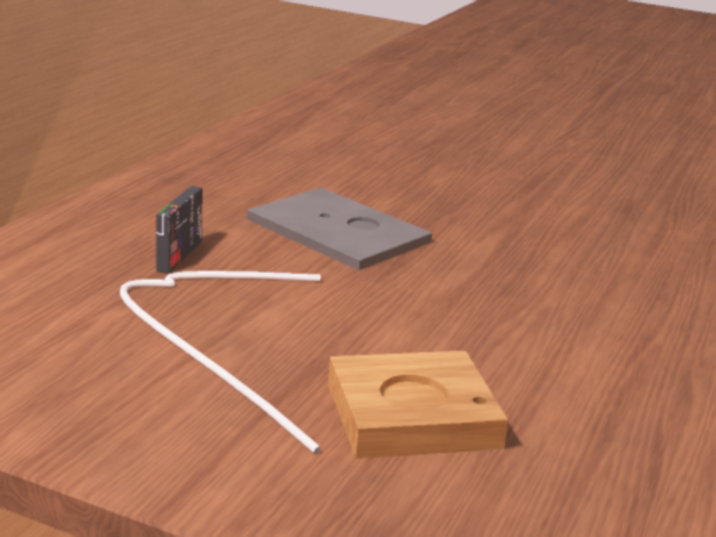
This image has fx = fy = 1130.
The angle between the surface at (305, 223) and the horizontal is 0 deg.
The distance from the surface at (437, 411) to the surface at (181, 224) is 30 cm.
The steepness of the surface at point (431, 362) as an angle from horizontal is 0 deg.
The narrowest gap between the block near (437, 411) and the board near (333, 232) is 17 cm.
